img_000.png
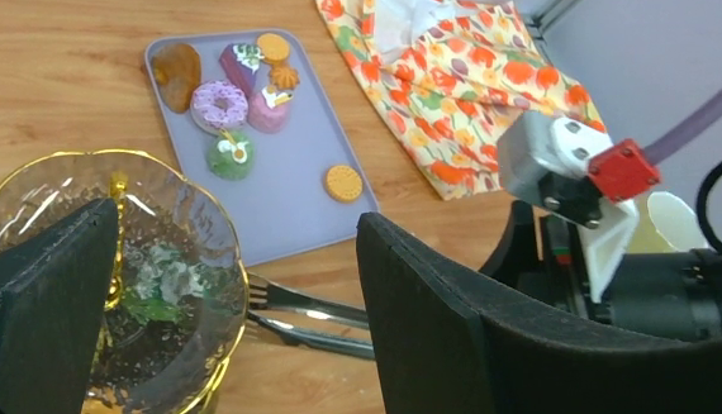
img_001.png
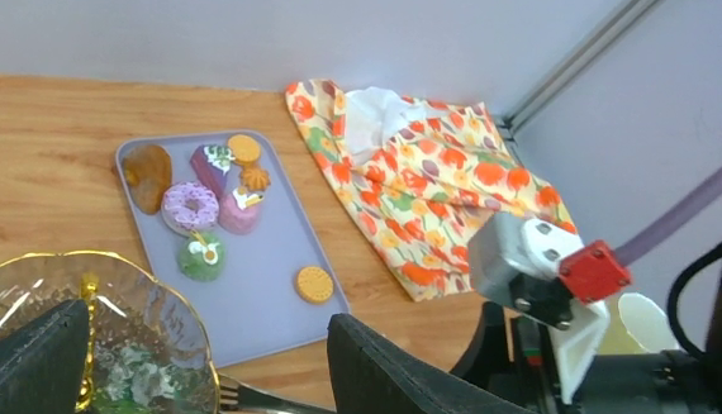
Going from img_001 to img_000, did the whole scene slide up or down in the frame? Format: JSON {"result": "up"}
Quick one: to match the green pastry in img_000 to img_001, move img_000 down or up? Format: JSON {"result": "down"}
